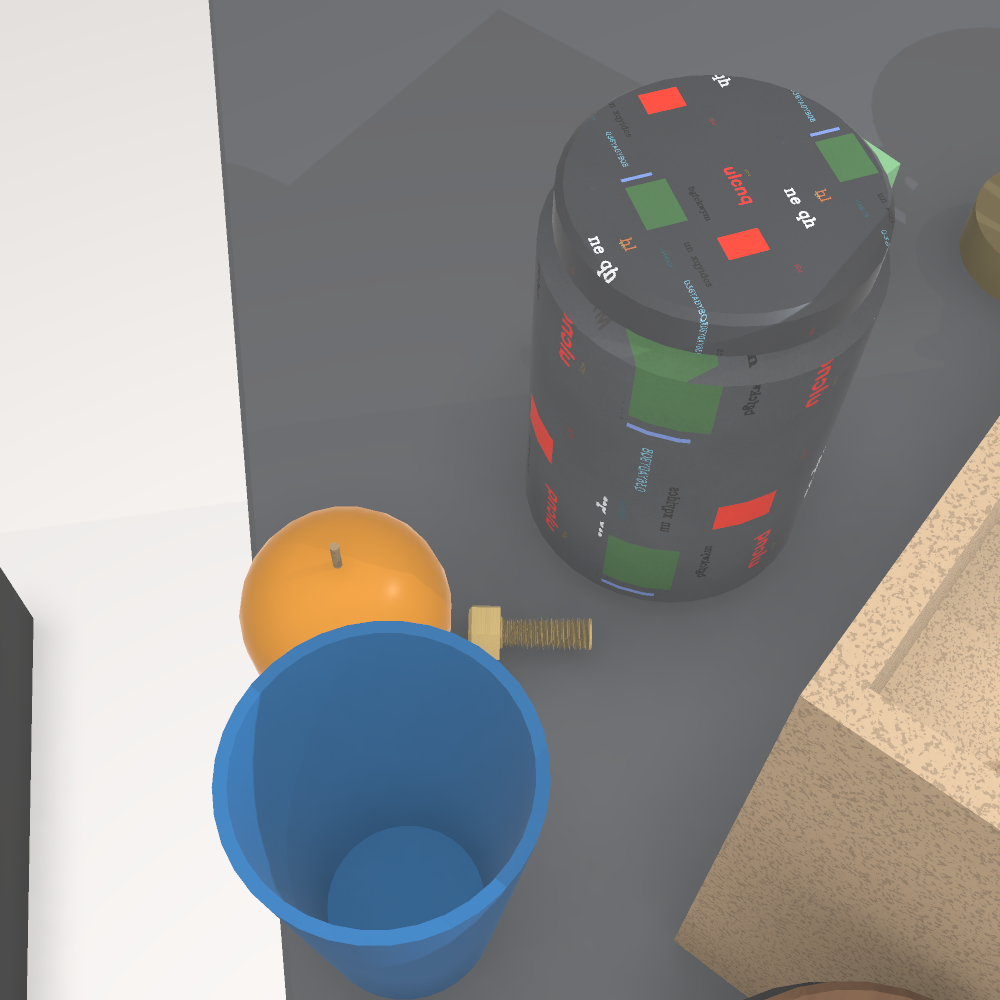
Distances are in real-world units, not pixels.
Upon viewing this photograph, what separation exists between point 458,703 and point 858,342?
0.13 m

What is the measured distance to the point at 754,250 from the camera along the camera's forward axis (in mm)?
312

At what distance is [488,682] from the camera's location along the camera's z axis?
0.29m

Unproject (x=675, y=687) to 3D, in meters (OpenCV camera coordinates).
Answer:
(0.053, 0.057, 0.405)

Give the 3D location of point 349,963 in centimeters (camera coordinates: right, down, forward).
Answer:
(-3.3, 10.2, 29.3)

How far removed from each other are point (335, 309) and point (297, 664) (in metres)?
0.21

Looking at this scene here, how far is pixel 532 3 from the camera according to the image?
22.27 inches

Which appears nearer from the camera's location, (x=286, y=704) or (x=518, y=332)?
(x=286, y=704)

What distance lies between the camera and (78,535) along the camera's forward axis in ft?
3.81

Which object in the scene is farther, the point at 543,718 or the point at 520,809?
the point at 543,718

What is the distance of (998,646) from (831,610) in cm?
5.1

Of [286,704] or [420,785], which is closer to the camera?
[286,704]

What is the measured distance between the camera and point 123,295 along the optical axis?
4.271 ft

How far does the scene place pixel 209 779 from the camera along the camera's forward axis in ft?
3.44

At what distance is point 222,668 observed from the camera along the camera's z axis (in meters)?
1.10

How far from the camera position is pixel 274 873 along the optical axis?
0.30m

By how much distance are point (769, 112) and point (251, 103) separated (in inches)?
10.42
